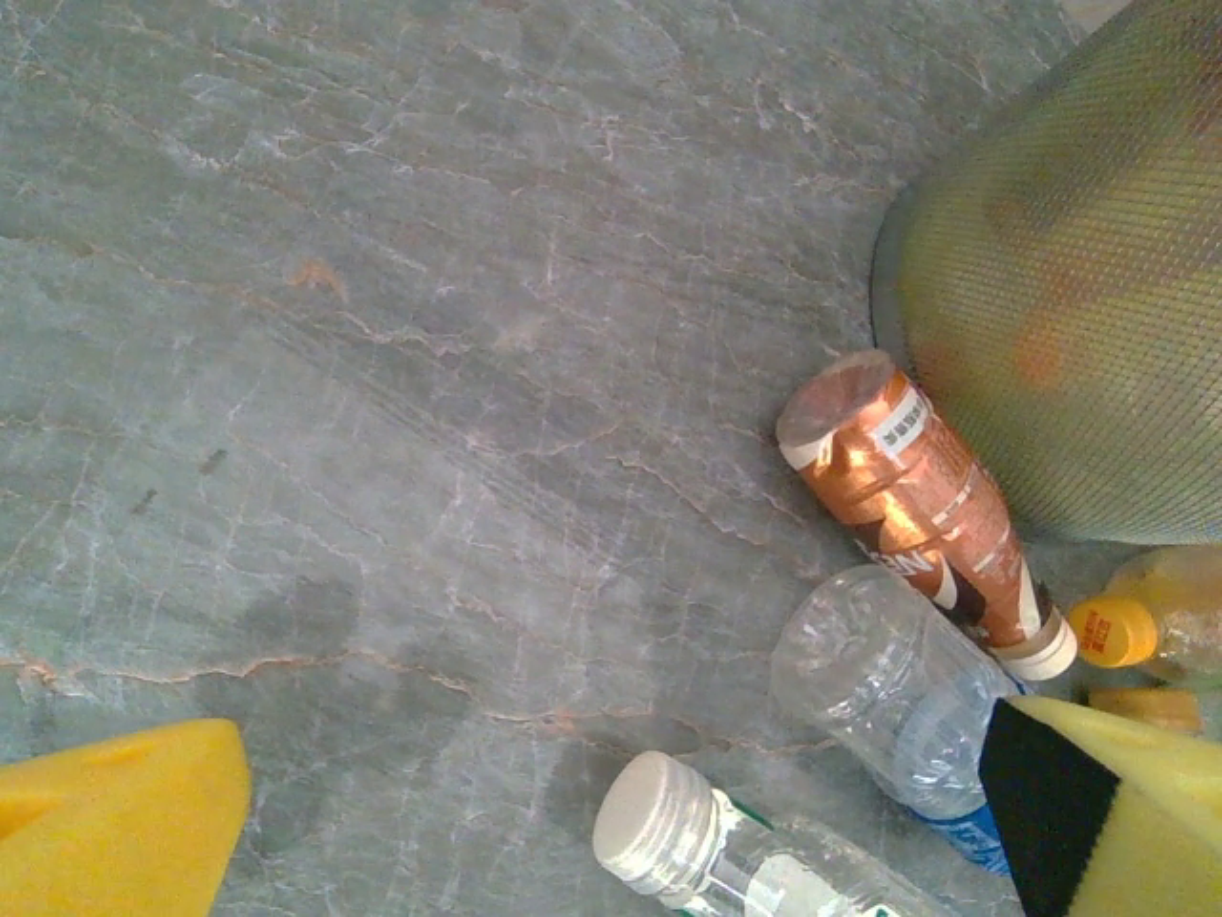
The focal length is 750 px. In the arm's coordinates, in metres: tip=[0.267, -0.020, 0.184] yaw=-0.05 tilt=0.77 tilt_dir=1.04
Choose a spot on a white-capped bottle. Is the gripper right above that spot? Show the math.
White-capped bottle: pixel (661, 826)
Spot straight below the gripper: (405, 667)
Error right in the picture ≈ 0.072 m
Error up in the picture ≈ -0.047 m
Picture right, in the arm's axes = (cos(yaw), sin(yaw)) = (cos(-0.05), sin(-0.05)) = (0.999, -0.050)
Picture up, in the arm's axes = (-sin(yaw), cos(yaw)) = (0.050, 0.999)
Move = error right × picture right + error up × picture up = 0.072 × (0.999, -0.050) + (-0.047) × (0.050, 0.999) = (0.070, -0.051) m
Goal = tip + move = (0.267, -0.020) + (0.070, -0.051) = (0.337, -0.071) m
Distance to move = √(0.070² + (-0.051)²) = 0.087 m
Lined up (within 0.02 m)? 0.087 ≥ 0.02, so no
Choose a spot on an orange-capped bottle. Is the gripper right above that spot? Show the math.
Orange-capped bottle: pixel (1119, 629)
Spot straight below the gripper: (405, 667)
Error right in the picture ≈ 0.297 m
Error up in the picture ≈ 0.008 m
Picture right, in the arm's axes = (cos(yaw), sin(yaw)) = (cos(-0.05), sin(-0.05)) = (0.999, -0.050)
Picture up, in the arm's axes = (-sin(yaw), cos(yaw)) = (0.050, 0.999)
Move = error right × picture right + error up × picture up = 0.297 × (0.999, -0.050) + 0.008 × (0.050, 0.999) = (0.297, -0.007) m
Goal = tip + move = (0.267, -0.020) + (0.297, -0.007) = (0.564, -0.027) m
Distance to move = √(0.297² + (-0.007)²) = 0.297 m
Lined up (within 0.02 m)? 0.297 ≥ 0.02, so no
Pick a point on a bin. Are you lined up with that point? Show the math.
Bin: pixel (1072, 287)
Spot straight below the gripper: (405, 667)
Error right in the picture ≈ 0.227 m
Error up in the picture ≈ 0.134 m
Picture right, in the arm's axes = (cos(yaw), sin(yaw)) = (cos(-0.05), sin(-0.05)) = (0.999, -0.050)
Picture up, in the arm's axes = (-sin(yaw), cos(yaw)) = (0.050, 0.999)
Move = error right × picture right + error up × picture up = 0.227 × (0.999, -0.050) + 0.134 × (0.050, 0.999) = (0.233, 0.123) m
Goal = tip + move = (0.267, -0.020) + (0.233, 0.123) = (0.500, 0.103) m
Distance to move = √(0.233² + 0.123²) = 0.263 m
Lined up (within 0.02 m)? 0.263 ≥ 0.02, so no
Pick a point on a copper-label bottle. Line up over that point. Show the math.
Copper-label bottle: pixel (905, 488)
Spot straight below the gripper: (405, 667)
Error right in the picture ≈ 0.162 m
Error up in the picture ≈ 0.059 m
Picture right, in the arm's axes = (cos(yaw), sin(yaw)) = (cos(-0.05), sin(-0.05)) = (0.999, -0.050)
Picture up, in the arm's axes = (-sin(yaw), cos(yaw)) = (0.050, 0.999)
Move = error right × picture right + error up × picture up = 0.162 × (0.999, -0.050) + 0.059 × (0.050, 0.999) = (0.165, 0.051) m
Goal = tip + move = (0.267, -0.020) + (0.165, 0.051) = (0.432, 0.031) m
Distance to move = √(0.165² + 0.051²) = 0.173 m
Lined up before the move (within 0.02 m)? 0.173 ≥ 0.02, so no
